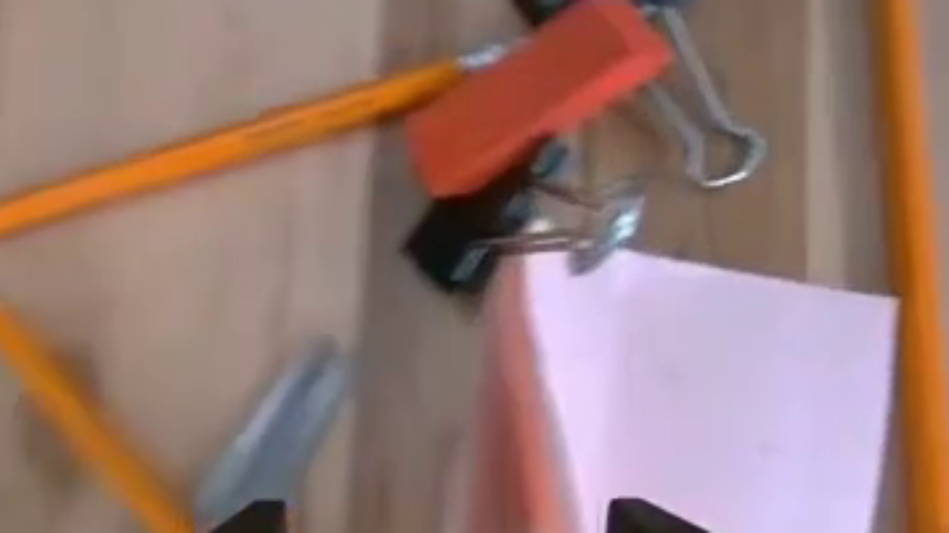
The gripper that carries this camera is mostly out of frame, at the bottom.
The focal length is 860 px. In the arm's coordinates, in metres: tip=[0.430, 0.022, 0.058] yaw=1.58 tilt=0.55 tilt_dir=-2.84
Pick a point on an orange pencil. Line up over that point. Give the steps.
Orange pencil: at (926, 393)
Spot straight below the gripper: (488, 528)
Gap right in the image: about 0.081 m
Gap up in the image: about 0.025 m
Image right, in the arm's axes = (cos(yaw), sin(yaw)) = (cos(1.58), sin(1.58)) = (-0.009, 1.000)
Image up, in the arm's axes = (-sin(yaw), cos(yaw)) = (-1.000, -0.009)
Move = gap right * image right + gap up * image up = 0.081 * (-0.009, 1.000) + 0.025 * (-1.000, -0.009) = (-0.026, 0.081) m
New position = tip + move = (0.430, 0.022) + (-0.026, 0.081) = (0.404, 0.103) m
Length of the move = sqrt((-0.026)^2 + 0.081^2) = 0.085 m
Already lined up (within 0.02 m)? 0.085 >= 0.02, so no
